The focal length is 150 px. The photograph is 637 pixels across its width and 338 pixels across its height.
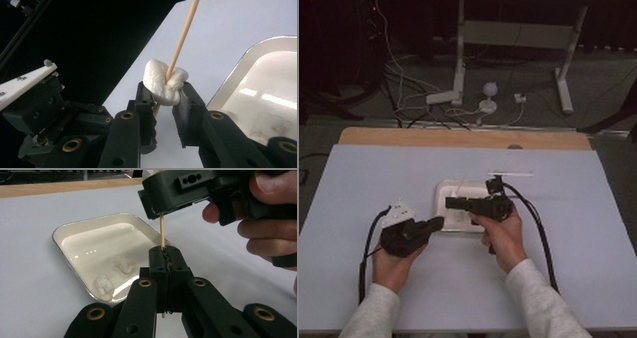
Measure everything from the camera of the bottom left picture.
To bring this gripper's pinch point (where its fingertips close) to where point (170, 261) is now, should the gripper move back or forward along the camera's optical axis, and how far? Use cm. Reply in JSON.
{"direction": "back", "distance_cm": 2.5}

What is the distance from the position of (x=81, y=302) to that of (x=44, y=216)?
0.184 metres

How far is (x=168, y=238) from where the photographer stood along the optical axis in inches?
11.79

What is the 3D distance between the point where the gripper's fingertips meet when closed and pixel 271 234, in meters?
0.099

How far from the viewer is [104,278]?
6.96 inches

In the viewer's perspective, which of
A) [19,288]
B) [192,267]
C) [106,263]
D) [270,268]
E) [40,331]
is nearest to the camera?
[40,331]

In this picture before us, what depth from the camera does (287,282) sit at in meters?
0.293

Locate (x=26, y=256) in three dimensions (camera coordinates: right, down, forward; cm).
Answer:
(-15.7, 0.3, 19.5)

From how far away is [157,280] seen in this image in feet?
0.264

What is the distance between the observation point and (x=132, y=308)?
5.9 centimetres

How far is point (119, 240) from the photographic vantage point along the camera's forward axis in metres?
0.256

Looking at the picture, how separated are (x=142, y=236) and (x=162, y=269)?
0.202 metres

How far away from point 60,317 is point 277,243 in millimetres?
212

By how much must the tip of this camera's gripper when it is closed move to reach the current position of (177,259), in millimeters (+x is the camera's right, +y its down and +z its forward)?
(8, -4, -23)

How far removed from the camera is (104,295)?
0.172 m

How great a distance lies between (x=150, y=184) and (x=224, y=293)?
20.6 centimetres

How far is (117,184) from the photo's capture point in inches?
18.71

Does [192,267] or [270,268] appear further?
[270,268]

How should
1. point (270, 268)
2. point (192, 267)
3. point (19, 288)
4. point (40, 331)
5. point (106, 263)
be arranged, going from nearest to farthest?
point (40, 331)
point (19, 288)
point (106, 263)
point (192, 267)
point (270, 268)

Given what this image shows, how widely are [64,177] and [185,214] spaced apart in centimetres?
188.1

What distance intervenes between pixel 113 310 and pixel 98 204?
313 mm

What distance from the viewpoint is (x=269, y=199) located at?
0.109 meters

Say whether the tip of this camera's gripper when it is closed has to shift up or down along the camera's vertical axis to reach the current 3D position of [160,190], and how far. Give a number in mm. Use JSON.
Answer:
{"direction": "up", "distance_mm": 49}

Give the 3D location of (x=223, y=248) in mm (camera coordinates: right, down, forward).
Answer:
(161, -12, 324)

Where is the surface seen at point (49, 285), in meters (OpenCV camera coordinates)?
(-0.115, 0.036, 0.174)

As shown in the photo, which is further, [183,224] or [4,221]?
[183,224]

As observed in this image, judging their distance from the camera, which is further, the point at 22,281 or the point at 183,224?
the point at 183,224
